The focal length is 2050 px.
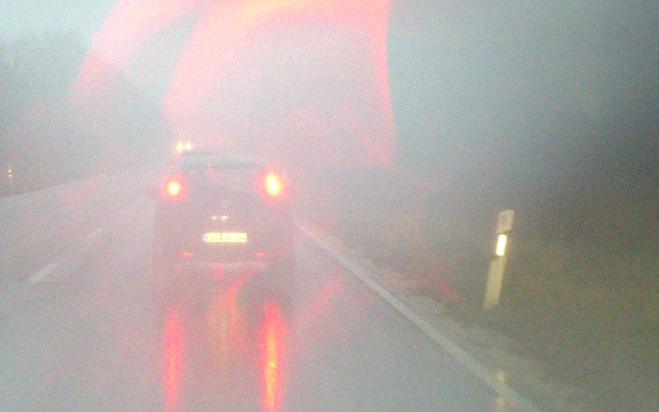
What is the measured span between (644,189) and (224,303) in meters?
11.0

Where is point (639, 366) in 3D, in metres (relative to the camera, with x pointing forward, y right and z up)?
(13.51, 2.03, -1.04)

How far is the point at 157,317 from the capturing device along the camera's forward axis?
75.3 feet

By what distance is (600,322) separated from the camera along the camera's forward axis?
16.6 metres

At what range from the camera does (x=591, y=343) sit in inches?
622

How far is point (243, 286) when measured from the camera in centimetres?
2301

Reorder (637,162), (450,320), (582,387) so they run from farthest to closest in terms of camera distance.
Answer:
(637,162) → (450,320) → (582,387)

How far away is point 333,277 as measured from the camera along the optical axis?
2298 cm

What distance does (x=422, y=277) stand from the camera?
1896 centimetres

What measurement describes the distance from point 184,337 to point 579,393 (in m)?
10.3

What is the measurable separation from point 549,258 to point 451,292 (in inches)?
37.2

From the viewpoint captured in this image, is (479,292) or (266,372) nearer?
(479,292)

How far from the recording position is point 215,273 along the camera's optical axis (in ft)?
75.5

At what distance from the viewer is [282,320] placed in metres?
23.0

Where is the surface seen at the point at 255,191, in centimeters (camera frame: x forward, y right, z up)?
(2302, -83, 16)

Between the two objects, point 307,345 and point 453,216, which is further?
point 307,345

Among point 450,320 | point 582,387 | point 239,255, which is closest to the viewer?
point 582,387

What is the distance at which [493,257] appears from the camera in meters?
18.9

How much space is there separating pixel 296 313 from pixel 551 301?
4.96 m

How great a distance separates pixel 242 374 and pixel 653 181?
10772mm

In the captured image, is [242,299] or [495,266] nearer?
[495,266]

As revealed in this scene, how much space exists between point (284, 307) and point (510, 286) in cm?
481

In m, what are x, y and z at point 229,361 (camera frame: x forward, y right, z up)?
(22.92, -1.12, -1.73)
